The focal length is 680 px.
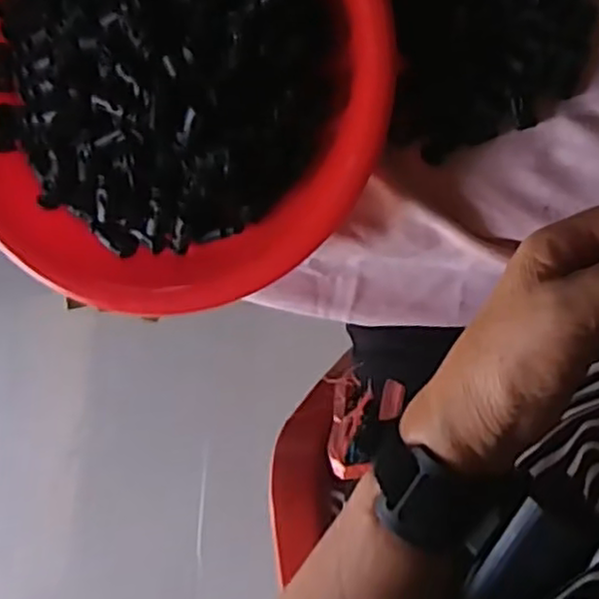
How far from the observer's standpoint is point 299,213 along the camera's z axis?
358 mm

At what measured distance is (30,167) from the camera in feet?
1.363

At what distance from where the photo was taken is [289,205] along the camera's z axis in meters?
0.364

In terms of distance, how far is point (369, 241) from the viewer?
382 millimetres

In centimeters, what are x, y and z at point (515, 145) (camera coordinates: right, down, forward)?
(11.6, -8.3, 34.4)

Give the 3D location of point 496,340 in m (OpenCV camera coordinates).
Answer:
(0.082, 0.016, 0.277)

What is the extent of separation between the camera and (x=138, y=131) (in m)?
0.359

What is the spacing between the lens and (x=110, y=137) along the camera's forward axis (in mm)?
370

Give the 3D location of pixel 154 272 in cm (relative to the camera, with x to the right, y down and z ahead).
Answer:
(-7.5, -1.9, 39.6)

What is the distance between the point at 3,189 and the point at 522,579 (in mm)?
337

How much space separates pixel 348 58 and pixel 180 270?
0.147m

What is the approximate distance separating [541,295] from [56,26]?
0.296 m

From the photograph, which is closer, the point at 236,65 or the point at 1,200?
the point at 236,65

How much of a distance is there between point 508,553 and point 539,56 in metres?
0.239

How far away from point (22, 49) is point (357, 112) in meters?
0.199

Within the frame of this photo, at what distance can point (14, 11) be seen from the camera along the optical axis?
1.294 ft

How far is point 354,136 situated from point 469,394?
0.140m

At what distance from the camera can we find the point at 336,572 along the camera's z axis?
0.322 m

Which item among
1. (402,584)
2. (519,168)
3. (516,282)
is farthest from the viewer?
(519,168)

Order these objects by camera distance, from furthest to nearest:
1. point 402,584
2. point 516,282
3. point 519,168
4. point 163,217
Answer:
1. point 163,217
2. point 519,168
3. point 402,584
4. point 516,282

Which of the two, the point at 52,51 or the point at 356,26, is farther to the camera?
the point at 52,51

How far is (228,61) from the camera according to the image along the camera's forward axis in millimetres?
338
